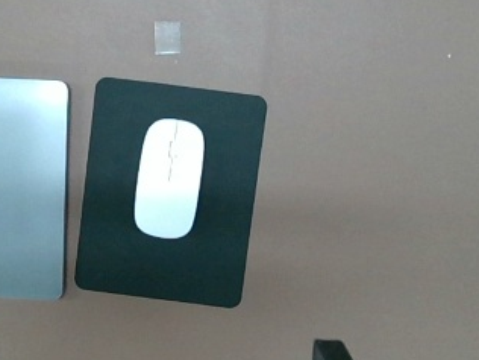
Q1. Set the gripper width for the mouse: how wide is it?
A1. The width across the mouse works out to 5.8 centimeters.

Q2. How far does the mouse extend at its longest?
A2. Based on the photo, the length of the mouse is estimated at 11.6 centimeters.

